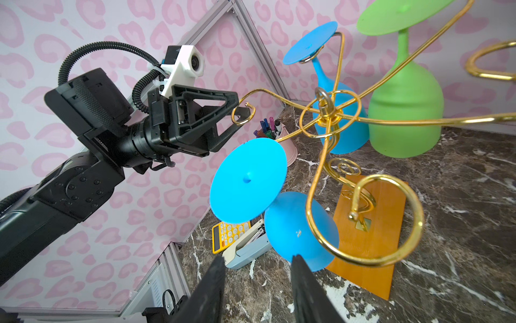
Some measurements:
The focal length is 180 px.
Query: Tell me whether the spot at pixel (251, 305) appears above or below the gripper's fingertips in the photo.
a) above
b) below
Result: b) below
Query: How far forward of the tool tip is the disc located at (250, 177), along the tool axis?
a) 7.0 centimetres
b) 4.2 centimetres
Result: a) 7.0 centimetres
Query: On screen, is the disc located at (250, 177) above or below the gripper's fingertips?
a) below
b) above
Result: b) above
